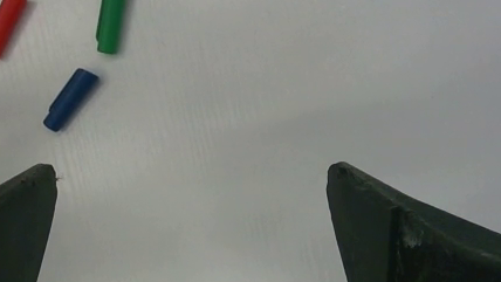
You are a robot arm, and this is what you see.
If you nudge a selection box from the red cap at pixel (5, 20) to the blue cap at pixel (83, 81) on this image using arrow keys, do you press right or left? right
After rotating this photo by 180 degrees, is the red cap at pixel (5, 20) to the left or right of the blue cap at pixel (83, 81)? right
